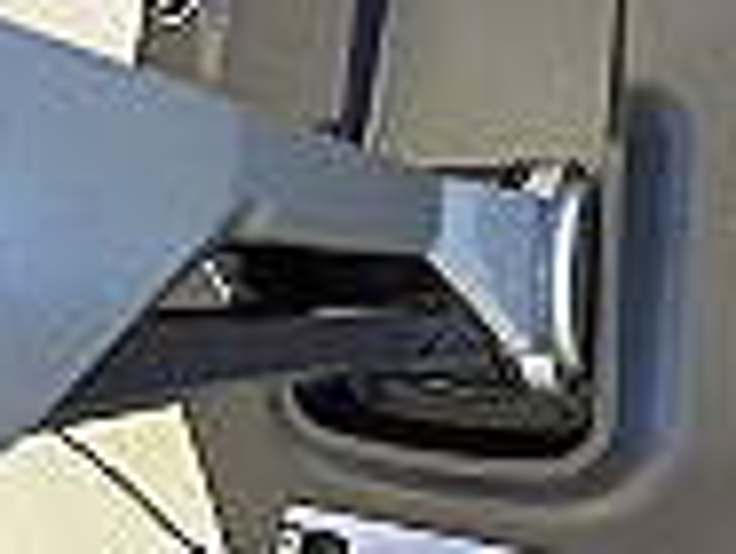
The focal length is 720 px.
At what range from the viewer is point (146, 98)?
5.55 inches

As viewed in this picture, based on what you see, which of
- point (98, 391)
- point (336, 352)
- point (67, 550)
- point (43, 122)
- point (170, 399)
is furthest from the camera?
point (67, 550)

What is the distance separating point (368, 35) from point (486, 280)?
0.307 metres

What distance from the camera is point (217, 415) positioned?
1.726ft

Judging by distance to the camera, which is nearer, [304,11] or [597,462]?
[597,462]

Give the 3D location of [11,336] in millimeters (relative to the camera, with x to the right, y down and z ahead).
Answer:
(-58, 10, 118)

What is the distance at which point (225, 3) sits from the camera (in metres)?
0.585

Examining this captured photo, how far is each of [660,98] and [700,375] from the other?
0.501 feet

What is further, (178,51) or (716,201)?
(178,51)

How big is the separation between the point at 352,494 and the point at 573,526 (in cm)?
14.7

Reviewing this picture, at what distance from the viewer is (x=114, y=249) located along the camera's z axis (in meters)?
0.133

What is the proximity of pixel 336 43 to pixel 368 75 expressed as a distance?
0.106 ft

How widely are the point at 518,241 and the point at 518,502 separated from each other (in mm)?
168

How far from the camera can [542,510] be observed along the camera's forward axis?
388 mm

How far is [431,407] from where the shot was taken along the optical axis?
48.2cm

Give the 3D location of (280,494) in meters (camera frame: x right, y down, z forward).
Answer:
(-0.060, 0.151, 0.493)

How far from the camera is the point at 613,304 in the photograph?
35.8 cm

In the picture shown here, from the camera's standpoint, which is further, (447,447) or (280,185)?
(447,447)

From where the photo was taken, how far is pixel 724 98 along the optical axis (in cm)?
37.7

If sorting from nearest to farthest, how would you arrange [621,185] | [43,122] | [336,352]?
[43,122] < [336,352] < [621,185]

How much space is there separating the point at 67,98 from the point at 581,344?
0.279 metres

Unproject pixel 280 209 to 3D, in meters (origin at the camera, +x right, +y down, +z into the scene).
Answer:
(-0.022, -0.017, 0.183)

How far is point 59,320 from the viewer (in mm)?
124
